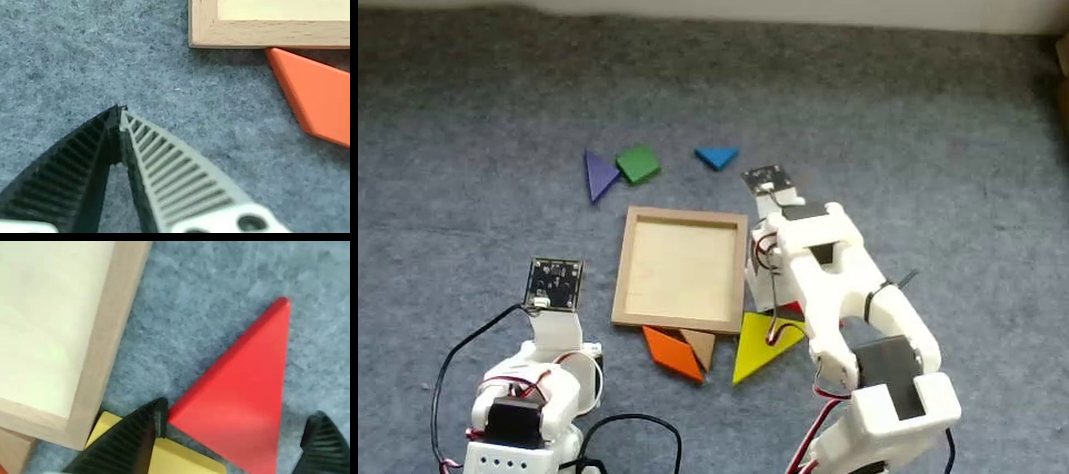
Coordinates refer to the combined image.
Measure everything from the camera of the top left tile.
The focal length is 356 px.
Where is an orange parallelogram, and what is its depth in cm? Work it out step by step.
Pixel: (338, 105)
Endpoints: (318, 137), (341, 71)
Apparent span = sqrt((341 - 318)**2 + (137 - 71)**2) = 70 px
True span ~ 2.5 cm
Distance = focal length * true span / apparent span = 356 * 2.5 / 70 = 12.7 cm
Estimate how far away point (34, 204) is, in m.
0.085
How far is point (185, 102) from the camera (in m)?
0.135
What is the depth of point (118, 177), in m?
0.132
